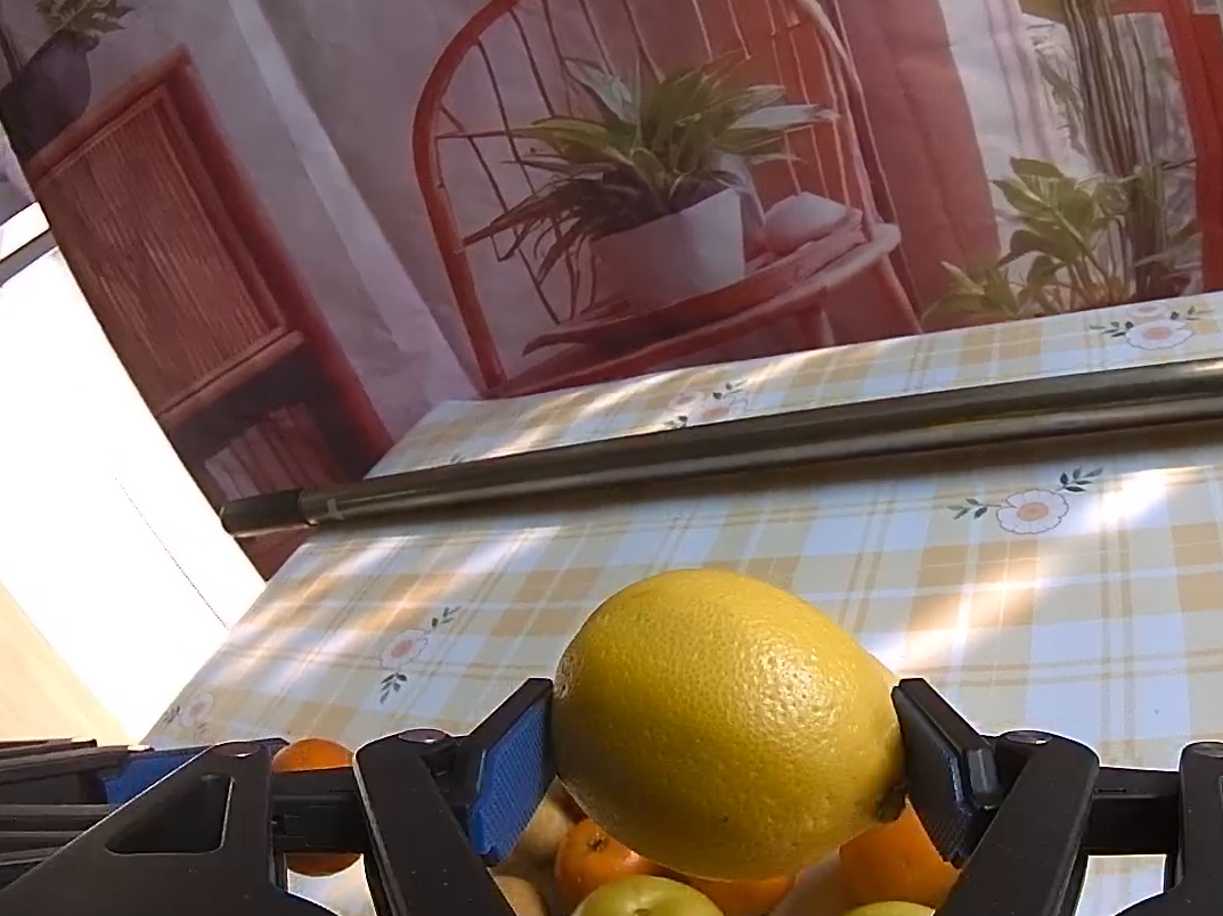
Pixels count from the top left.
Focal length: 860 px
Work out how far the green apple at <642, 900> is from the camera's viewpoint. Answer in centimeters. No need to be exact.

Approx. 20 cm

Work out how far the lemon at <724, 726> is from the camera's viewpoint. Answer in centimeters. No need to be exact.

Approx. 11 cm

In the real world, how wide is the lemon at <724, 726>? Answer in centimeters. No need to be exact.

Approx. 5 cm

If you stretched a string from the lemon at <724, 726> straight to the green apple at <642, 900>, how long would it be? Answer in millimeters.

Approx. 120 mm

